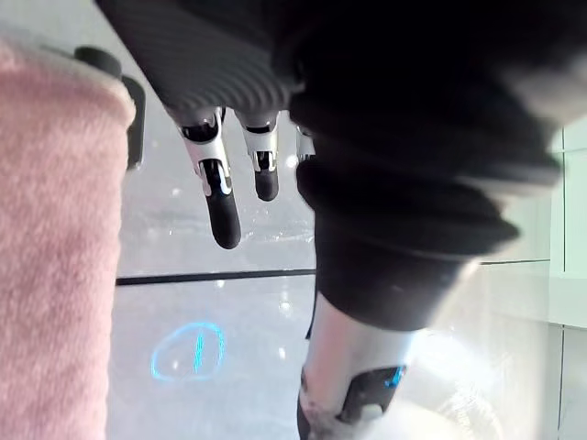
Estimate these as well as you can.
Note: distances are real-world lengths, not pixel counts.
measured distance the spot at pixel [515, 167] to the spot at pixel [173, 113] = 10.2 cm
depth reading for the spot at pixel [327, 270] = 6.8 cm
the spot at pixel [515, 167] distance from viewpoint = 5.8 cm
